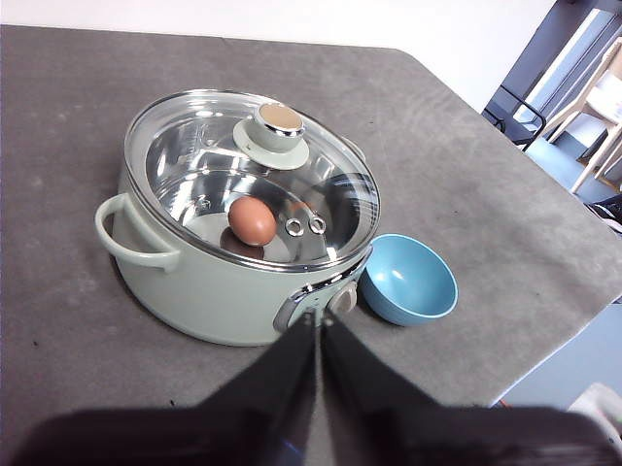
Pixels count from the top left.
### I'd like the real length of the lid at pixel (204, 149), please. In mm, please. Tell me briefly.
around 235 millimetres

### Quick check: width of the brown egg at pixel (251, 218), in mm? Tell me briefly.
Something like 54 millimetres.

